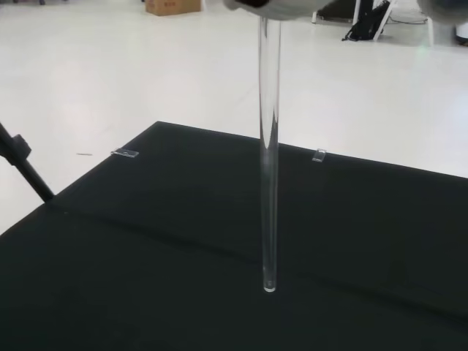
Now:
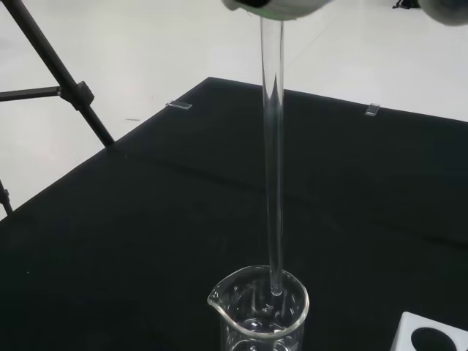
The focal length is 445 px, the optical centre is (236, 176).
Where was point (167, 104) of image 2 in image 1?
[113, 152]
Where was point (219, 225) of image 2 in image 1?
[163, 291]
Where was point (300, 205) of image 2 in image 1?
[248, 264]
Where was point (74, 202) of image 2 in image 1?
[5, 270]
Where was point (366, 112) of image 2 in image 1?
[313, 158]
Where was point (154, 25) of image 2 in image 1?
[109, 57]
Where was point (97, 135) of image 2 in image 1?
[35, 189]
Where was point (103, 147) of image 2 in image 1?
[40, 203]
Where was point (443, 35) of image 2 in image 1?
[390, 68]
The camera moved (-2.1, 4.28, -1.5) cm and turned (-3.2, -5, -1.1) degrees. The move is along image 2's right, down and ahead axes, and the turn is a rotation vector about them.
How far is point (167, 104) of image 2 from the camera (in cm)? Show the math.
In image 1: (113, 152)
Lens distortion: small
Without the rotation = (113, 152) rotated by (3.2, 5, 1.1) degrees = (154, 126)
Shift in y = 126 − 104 = 22 px
Pixels from centre = 126 − 176 = -50 px
Depth = (focal length × move down − pixels from centre × move ahead) / shift = (445 × 4.28 − (-50) × (-1.5)) / 22 = (1904.6 − 75) / 22 = 1829.6 / 22 = 83.2 cm
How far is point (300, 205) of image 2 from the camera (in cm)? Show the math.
In image 1: (248, 264)
Lens distortion: small
Without the rotation = (248, 264) rotated by (3.2, 5, 1.1) degrees = (285, 239)
Shift in y = 239 − 205 = 34 px
Pixels from centre = 239 − 176 = 63 px
Depth = (focal length × move down − pixels from centre × move ahead) / shift = (445 × 4.28 − 63 × (-1.5)) / 34 = (1904.6 − (-94.5)) / 34 = 1999.1 / 34 = 58.8 cm
